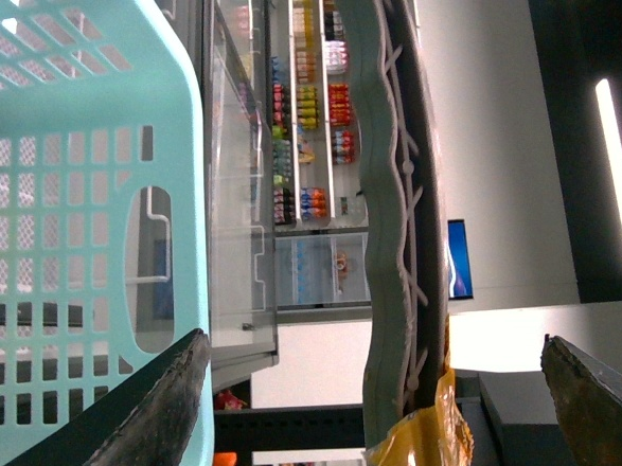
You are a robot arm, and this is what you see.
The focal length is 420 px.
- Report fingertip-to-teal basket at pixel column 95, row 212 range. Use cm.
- 25.4 cm
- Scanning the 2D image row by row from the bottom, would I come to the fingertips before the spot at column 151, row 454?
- no
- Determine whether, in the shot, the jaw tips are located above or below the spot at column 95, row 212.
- below
